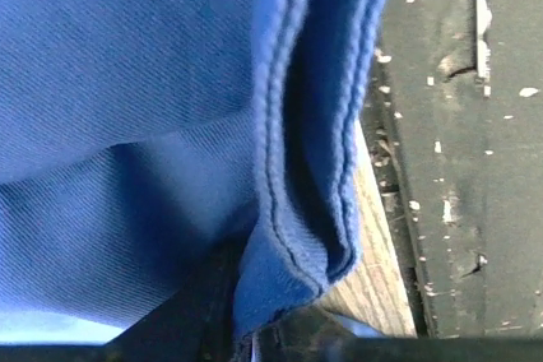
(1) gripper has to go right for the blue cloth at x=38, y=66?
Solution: no
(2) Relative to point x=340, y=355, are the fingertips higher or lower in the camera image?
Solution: higher
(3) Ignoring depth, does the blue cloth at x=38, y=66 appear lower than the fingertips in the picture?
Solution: no
